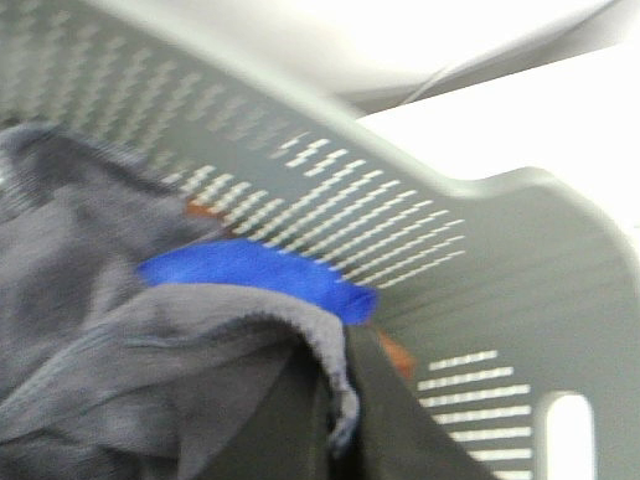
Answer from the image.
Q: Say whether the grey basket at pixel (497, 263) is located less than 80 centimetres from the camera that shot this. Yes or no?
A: Yes
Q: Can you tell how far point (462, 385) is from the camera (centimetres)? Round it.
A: Its depth is about 35 centimetres.
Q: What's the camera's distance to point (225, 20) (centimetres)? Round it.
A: Its depth is about 35 centimetres.
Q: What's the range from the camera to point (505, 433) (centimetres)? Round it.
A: Its depth is about 32 centimetres.
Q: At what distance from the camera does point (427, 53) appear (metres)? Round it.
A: I'd estimate 0.51 metres.
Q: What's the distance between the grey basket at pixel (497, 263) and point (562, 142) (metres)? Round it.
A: ~0.37 metres
